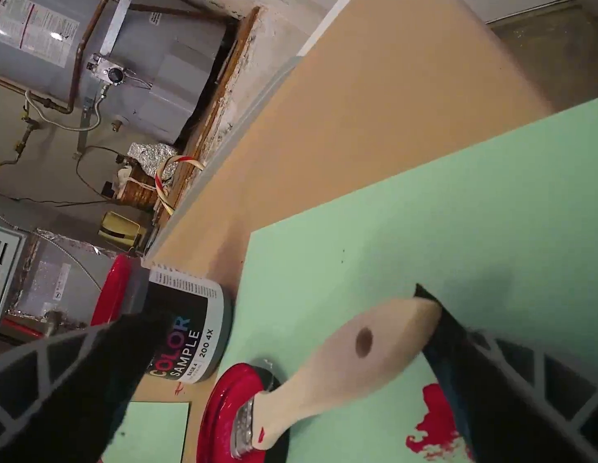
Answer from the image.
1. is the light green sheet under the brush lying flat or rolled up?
The green sheet is lying flat.
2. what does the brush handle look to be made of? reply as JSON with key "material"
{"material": "wood"}
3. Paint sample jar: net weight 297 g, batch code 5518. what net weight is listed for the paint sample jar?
The paint sample jar's net weight is listed as 297 g.
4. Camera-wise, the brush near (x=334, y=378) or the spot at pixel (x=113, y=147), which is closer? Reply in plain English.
It's the brush near (x=334, y=378).
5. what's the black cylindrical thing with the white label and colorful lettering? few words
a paint sample jar
